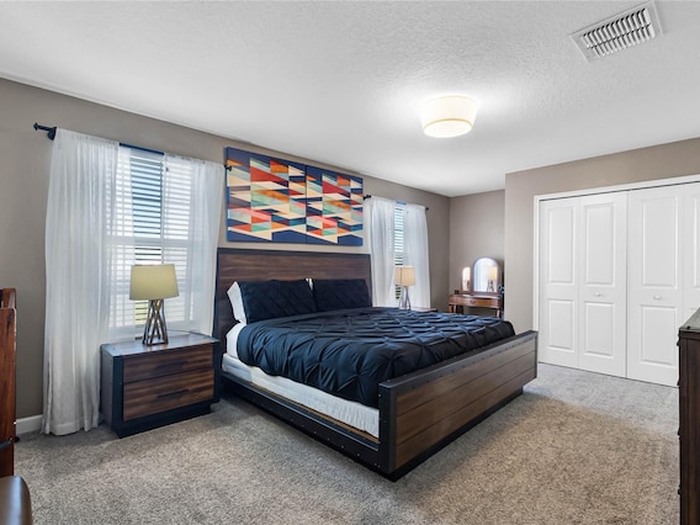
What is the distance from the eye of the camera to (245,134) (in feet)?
12.3

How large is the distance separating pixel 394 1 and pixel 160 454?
293 centimetres

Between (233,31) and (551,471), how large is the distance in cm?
308

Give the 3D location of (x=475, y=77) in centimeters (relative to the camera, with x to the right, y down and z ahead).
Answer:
(85, -125, 250)

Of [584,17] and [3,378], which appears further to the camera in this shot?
[584,17]

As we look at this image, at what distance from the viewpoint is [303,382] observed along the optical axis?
254 cm

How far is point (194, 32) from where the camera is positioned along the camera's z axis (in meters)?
2.10

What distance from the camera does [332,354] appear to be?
241 cm

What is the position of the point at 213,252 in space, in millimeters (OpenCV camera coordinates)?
(-1287, -100, 3635)

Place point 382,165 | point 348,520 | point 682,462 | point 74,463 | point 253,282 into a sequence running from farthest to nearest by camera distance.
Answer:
point 382,165 → point 253,282 → point 74,463 → point 348,520 → point 682,462

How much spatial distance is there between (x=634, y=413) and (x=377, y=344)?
2351 millimetres

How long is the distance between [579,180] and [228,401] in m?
4.51

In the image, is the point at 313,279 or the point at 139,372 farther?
the point at 313,279

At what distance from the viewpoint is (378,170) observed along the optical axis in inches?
197

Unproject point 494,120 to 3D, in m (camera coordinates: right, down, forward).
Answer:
(1.28, -1.25, 3.24)

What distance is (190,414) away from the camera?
3024 millimetres

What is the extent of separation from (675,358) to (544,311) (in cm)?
136

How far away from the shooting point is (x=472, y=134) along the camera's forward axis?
11.9ft

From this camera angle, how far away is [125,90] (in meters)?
2.83

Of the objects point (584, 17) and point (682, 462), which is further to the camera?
point (584, 17)

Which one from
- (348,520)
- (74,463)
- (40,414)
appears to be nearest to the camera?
(348,520)

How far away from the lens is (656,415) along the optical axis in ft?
9.61

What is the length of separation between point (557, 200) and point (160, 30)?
4402 mm
